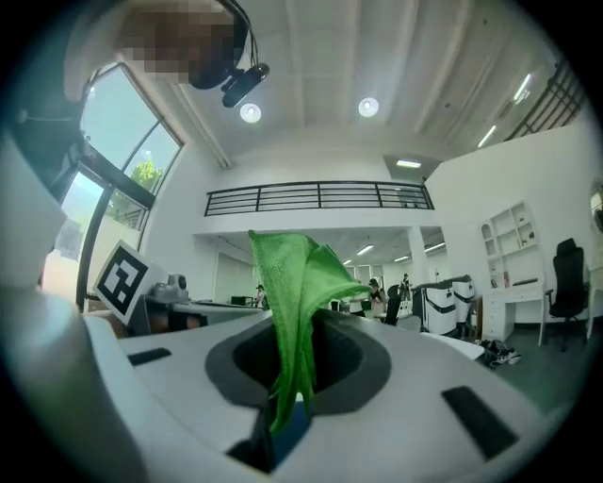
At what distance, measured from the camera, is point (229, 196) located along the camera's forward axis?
135.28 inches

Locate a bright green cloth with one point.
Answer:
(296, 282)

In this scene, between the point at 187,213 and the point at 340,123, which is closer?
the point at 187,213

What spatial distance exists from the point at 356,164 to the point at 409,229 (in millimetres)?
2280

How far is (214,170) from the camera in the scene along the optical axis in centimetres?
366.3

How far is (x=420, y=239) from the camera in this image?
8.677 ft

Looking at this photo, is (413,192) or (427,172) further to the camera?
(427,172)

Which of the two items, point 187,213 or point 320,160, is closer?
point 187,213

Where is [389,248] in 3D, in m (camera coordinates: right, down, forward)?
(3.425, 0.337, 5.017)

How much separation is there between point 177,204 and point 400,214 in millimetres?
5022

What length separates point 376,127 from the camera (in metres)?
3.89

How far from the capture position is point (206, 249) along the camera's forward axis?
3492 mm

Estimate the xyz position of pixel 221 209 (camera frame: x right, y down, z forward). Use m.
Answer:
(-2.105, -0.790, 3.388)

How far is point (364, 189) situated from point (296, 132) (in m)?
2.90

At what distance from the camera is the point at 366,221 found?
2.85m

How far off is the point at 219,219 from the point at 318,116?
4.41 meters

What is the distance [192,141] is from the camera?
2.61 meters

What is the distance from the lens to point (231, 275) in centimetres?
477.9
